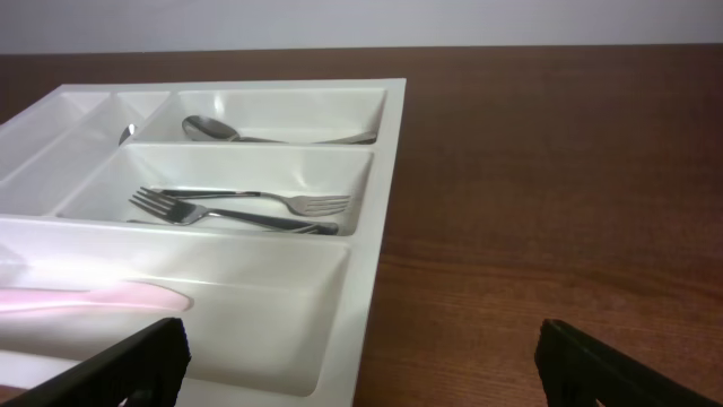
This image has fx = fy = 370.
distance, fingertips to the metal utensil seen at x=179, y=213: 0.29 m.
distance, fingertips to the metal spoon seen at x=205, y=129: 0.37 m.
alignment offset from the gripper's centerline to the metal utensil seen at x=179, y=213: 0.17 m left, then 0.08 m down.
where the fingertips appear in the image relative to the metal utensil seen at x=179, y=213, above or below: Below.
